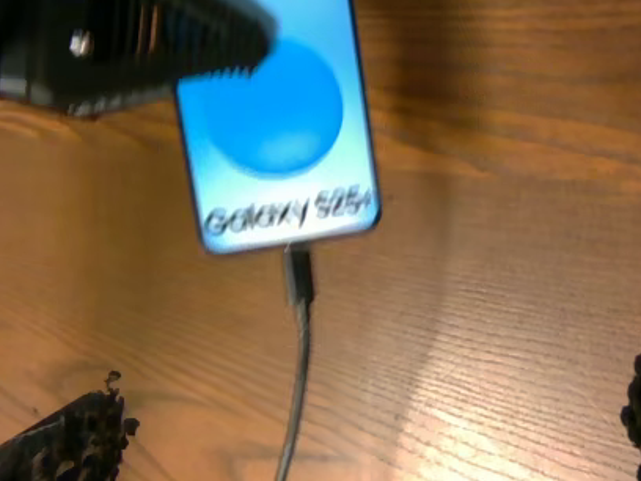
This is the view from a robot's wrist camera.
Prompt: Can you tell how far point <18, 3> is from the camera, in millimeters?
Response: ~165 mm.

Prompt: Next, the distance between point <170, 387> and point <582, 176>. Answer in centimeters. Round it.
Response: ~32 cm.

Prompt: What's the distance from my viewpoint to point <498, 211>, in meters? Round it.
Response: ~0.27 m.

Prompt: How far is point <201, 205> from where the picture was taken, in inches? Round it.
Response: ~8 in.

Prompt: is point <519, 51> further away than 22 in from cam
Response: No.

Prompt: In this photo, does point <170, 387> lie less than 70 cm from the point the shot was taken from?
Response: Yes.

